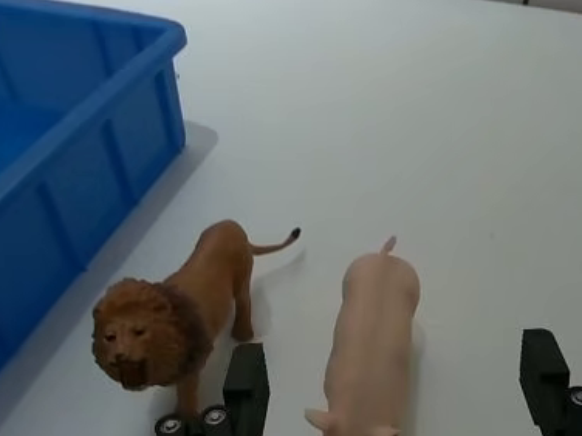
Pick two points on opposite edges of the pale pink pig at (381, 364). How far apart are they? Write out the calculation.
True span ≈ 3.0 cm
Opposite edges: (329, 357), (412, 369)
Span in the image = √((412 - 329)² + (369 - 357)²) = 84 px
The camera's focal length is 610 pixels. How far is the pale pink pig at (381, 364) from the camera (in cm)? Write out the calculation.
Depth = focal length × true span / span in the image = 610 × 3.0 / 84 = 21.8 cm
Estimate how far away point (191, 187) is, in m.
0.328
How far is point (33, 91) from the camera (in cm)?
36.1
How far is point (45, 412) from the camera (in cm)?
22.7
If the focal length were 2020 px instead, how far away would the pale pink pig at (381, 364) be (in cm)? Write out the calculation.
Depth = focal length × true span / span in the image = 2020 × 3.0 / 84 = 72.1 cm
